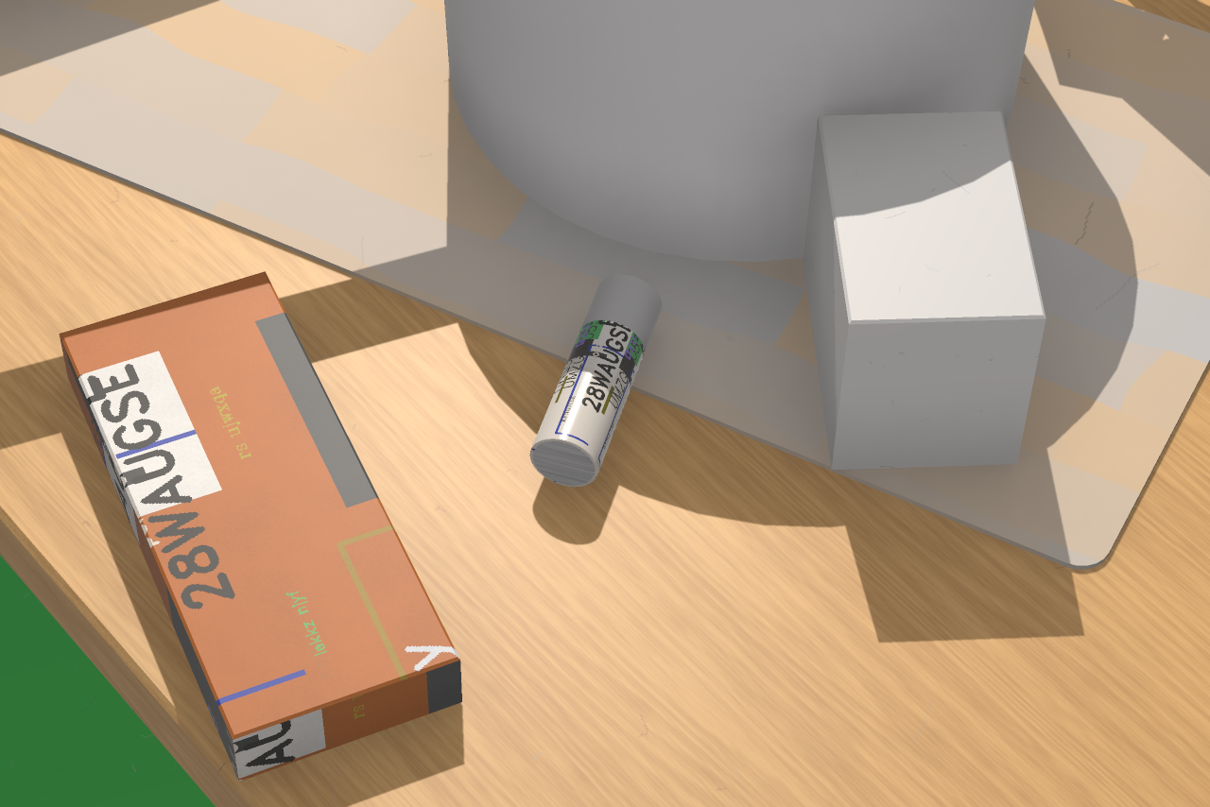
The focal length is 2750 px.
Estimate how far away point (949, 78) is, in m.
0.845
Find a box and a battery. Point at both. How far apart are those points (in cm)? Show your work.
Box: pixel (921, 290), depth ≈ 77.9 cm
Battery: pixel (596, 381), depth ≈ 81.5 cm
Gap in the image plane ≈ 9.6 cm
Depth gap = 81.5 − 77.9 = 3.6 cm
Total distance = √(gap in the image plane² + depth gap²) = √(9.6² + 3.6²) = 10.3 cm
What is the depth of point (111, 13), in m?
0.951
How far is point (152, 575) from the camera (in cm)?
79.0
